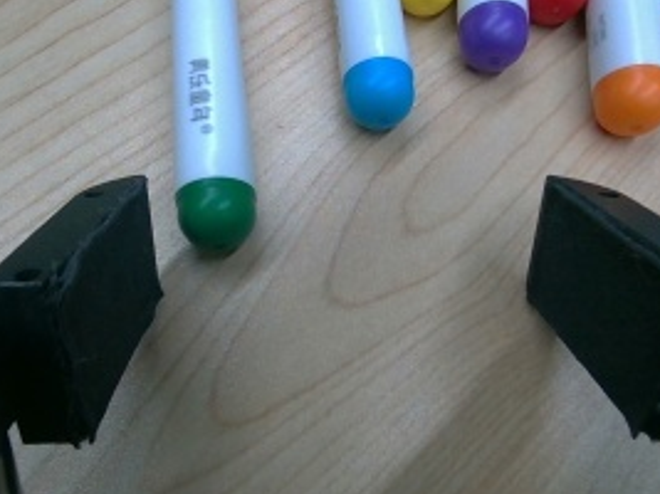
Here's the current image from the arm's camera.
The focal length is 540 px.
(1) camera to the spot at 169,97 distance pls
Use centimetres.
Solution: 11.9 centimetres
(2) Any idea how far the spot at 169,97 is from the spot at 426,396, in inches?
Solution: 3.3 inches
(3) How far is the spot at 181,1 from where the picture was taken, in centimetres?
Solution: 11.5 centimetres
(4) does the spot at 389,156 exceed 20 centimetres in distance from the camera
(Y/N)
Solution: N
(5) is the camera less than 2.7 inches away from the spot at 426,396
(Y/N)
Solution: N
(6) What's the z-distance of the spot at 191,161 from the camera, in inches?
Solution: 3.9 inches
